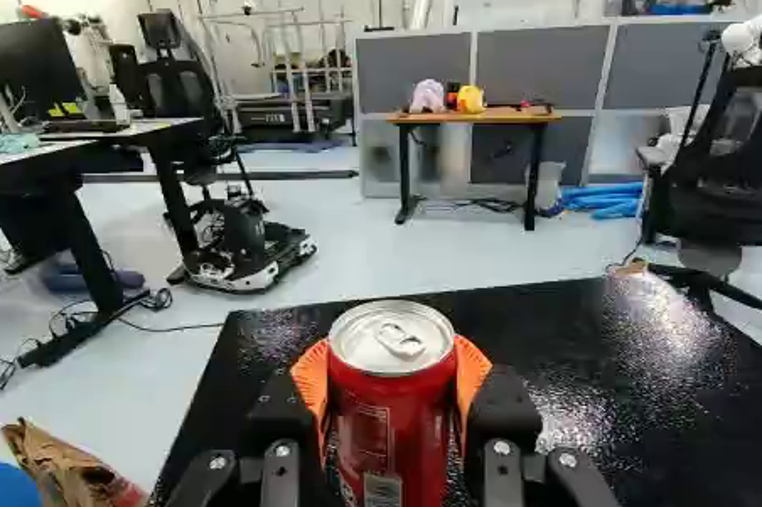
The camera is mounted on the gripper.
### Okay, the paper bag seen at (93,504) versus the smooth metal lid seen at (390,339): which one's closer to the camera?
smooth metal lid

### Is the smooth metal lid seen at (390,339) small enough across to fit a 100 millimetres opening?
Yes

